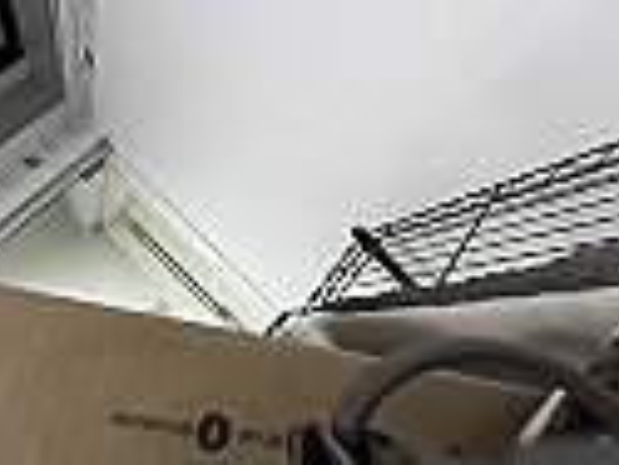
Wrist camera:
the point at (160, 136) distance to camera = 116.2 centimeters
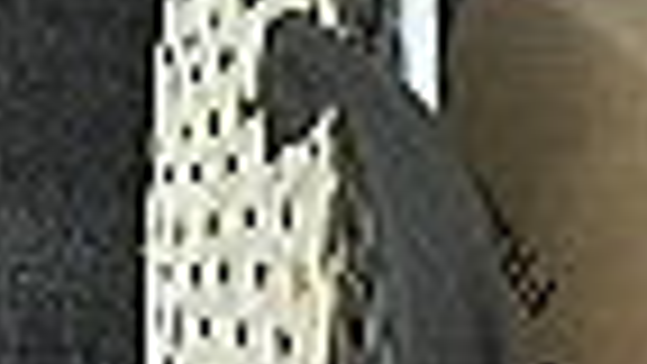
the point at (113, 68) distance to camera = 33.3 centimeters
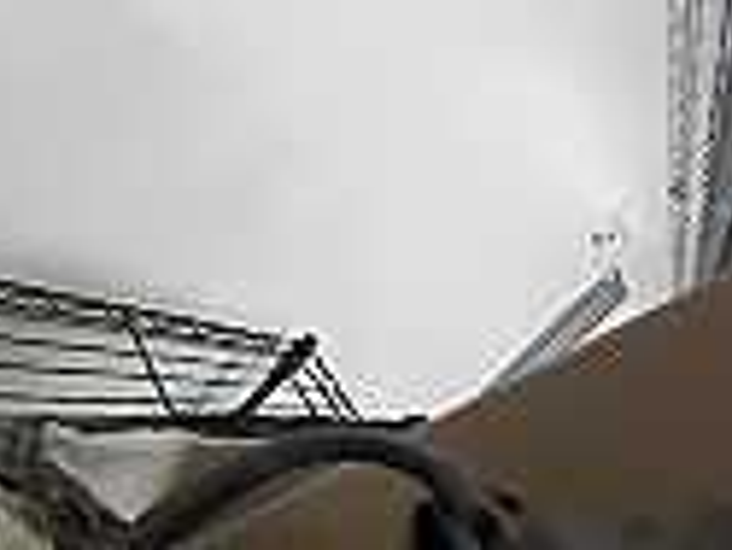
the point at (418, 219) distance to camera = 83.8 centimeters
